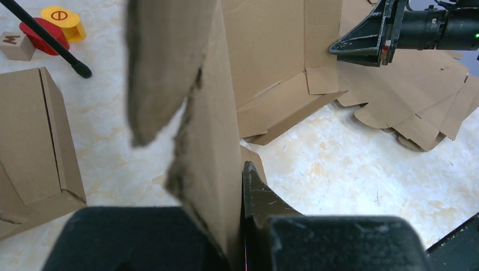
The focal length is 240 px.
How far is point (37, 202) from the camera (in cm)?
24.8
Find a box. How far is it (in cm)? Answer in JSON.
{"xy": [42, 193], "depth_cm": 25.0}
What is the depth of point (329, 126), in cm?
44.7
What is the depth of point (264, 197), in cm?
9.0
